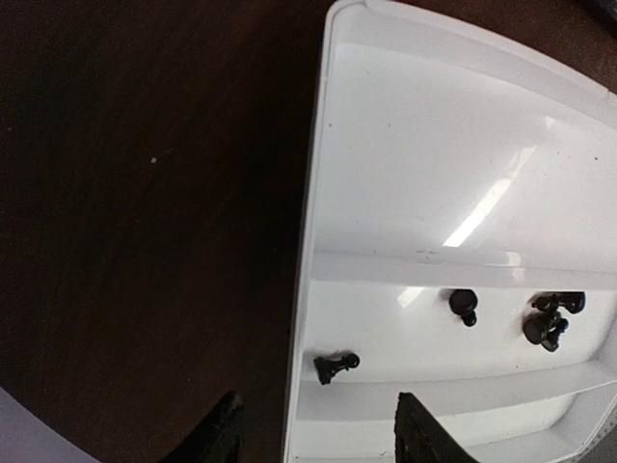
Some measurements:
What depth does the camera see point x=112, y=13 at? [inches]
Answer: Close to 4.4 in.
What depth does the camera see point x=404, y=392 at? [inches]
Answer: Close to 6.9 in.
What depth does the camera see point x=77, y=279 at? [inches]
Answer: Close to 5.9 in.
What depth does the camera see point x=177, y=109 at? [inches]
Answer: Close to 5.1 in.
